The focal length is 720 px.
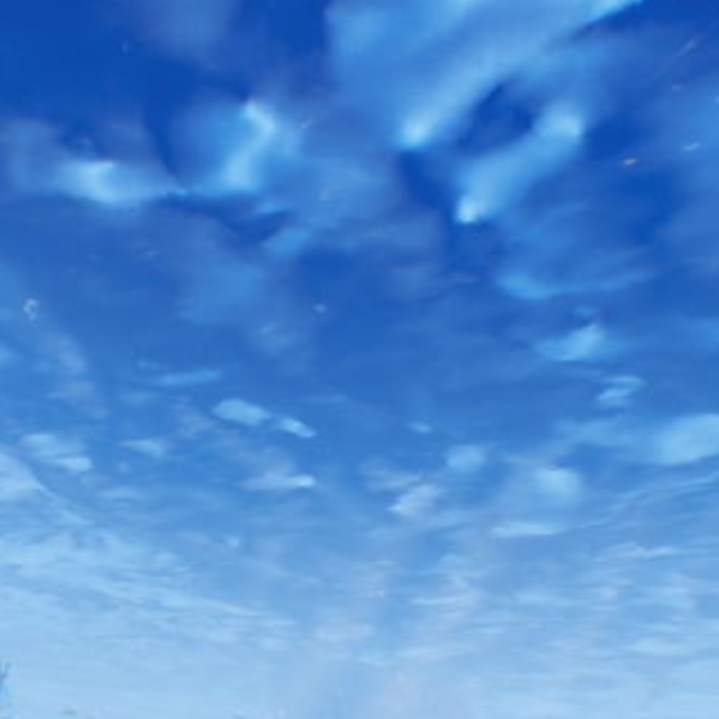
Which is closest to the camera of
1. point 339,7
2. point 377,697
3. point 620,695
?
point 339,7

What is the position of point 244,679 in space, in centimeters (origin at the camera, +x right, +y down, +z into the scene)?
(-686, 1913, 3989)

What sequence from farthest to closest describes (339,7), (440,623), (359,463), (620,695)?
(620,695), (440,623), (359,463), (339,7)

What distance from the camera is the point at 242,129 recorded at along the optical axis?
9339 millimetres

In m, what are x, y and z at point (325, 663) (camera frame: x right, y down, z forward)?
(-1.67, 14.88, 33.13)

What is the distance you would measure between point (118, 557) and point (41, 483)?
5.79 meters

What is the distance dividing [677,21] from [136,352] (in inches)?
365

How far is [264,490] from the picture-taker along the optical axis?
58.4 feet

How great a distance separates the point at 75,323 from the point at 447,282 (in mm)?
6399

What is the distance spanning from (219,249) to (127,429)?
6.36 m

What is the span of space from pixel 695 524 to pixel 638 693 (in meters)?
21.3

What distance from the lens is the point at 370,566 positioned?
868 inches

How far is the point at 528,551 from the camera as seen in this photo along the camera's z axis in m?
20.2

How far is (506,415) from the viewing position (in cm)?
1443

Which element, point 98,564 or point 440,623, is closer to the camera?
point 98,564

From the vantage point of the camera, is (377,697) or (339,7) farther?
(377,697)

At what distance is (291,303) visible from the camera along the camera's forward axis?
11925 mm

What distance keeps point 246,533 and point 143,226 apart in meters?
11.9

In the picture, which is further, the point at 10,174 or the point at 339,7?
the point at 10,174

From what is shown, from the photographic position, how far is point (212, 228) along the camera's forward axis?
35.0 ft

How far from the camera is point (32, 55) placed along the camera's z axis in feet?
28.1

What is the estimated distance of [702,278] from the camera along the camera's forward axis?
11234 mm

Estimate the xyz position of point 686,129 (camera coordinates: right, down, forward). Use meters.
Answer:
(3.61, -2.46, 9.30)
